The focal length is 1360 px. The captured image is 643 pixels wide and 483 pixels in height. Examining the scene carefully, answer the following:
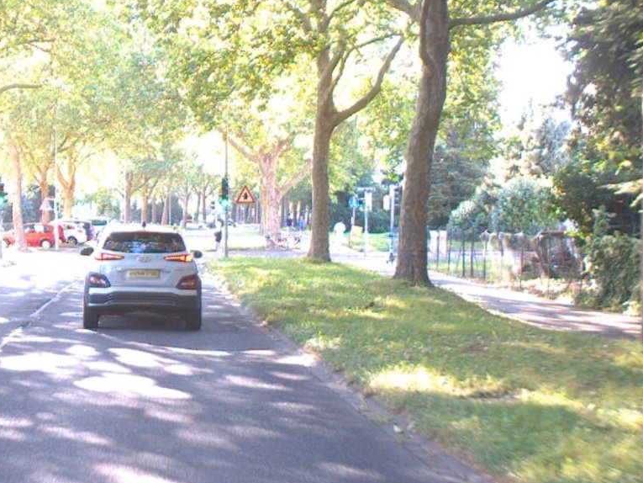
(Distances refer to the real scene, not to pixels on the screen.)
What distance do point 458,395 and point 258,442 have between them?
7.84 ft

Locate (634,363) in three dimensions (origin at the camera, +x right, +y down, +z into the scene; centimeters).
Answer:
(308, 115, 1398)

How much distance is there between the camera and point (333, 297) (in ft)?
84.1

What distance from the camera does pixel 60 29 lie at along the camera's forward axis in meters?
48.8

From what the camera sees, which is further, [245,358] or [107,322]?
[107,322]

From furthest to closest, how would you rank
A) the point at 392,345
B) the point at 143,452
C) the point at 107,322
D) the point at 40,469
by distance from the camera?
1. the point at 107,322
2. the point at 392,345
3. the point at 143,452
4. the point at 40,469

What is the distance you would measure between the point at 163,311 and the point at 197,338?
1967mm

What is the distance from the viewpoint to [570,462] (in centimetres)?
836

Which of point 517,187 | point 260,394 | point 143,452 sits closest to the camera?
point 143,452

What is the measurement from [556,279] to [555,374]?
28.0 m

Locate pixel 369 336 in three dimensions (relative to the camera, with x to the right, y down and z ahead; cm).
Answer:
(58, 110, 1689)

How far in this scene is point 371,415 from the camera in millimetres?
11395

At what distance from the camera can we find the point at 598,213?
33111 millimetres

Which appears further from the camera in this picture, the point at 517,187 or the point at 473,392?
the point at 517,187

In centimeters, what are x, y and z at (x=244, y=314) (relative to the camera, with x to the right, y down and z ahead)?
(-139, 124, 2437)

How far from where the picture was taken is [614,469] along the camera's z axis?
8.09m

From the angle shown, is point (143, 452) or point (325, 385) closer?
point (143, 452)

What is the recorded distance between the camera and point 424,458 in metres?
9.25

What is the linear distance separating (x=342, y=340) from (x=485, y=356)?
3.19m

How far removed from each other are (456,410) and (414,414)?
17.2 inches

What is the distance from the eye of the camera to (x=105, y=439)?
976 centimetres

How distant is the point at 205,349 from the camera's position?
17274 millimetres

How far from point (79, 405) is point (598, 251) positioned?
23.0m
